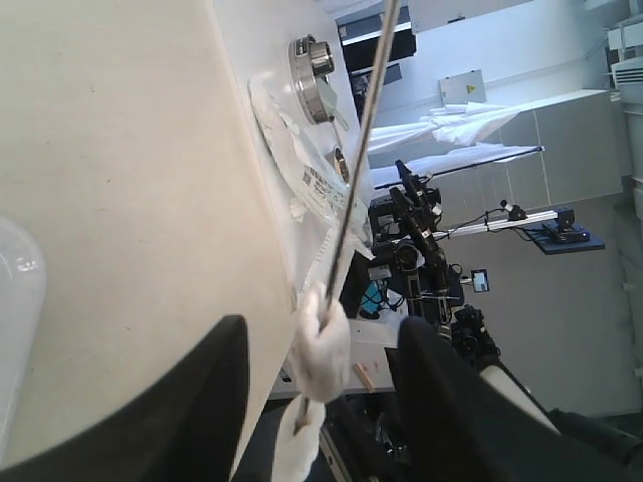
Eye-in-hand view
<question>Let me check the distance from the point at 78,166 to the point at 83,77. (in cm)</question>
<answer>8.0 cm</answer>
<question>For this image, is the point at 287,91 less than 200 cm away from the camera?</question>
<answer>yep</answer>
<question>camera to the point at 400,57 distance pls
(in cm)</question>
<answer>517.3 cm</answer>
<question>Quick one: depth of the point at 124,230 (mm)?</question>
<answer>402 mm</answer>
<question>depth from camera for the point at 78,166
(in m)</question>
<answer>0.369 m</answer>
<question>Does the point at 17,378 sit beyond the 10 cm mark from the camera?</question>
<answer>yep</answer>
